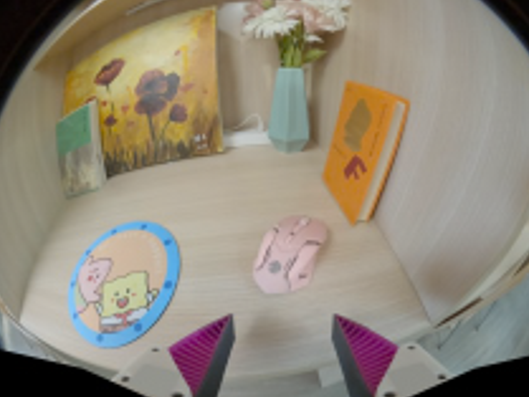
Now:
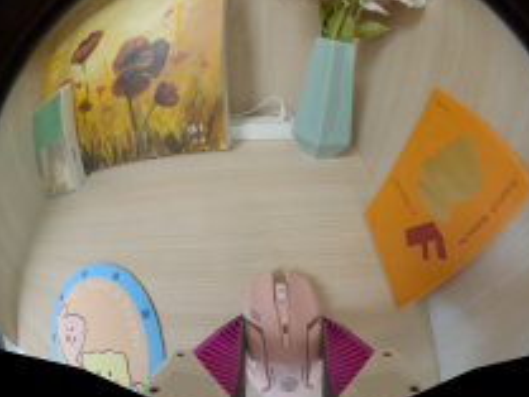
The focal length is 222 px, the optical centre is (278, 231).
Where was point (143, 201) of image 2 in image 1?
[162, 185]
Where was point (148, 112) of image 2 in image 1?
[164, 126]
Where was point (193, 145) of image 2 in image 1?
[198, 150]
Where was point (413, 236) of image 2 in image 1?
[348, 170]
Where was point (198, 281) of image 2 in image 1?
[208, 220]
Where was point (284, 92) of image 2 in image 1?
[261, 111]
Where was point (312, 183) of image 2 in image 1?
[284, 166]
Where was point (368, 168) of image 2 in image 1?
[326, 155]
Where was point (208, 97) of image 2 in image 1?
[208, 114]
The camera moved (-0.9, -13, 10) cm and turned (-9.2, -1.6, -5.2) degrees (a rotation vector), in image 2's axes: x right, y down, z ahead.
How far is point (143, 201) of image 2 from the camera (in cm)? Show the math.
Same point in image 1: (162, 185)
Lens distortion: too large to triangulate
Depth ~ 28.3 cm
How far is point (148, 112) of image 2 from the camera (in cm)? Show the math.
Same point in image 1: (164, 126)
Lens distortion: too large to triangulate
Depth ~ 27.7 cm
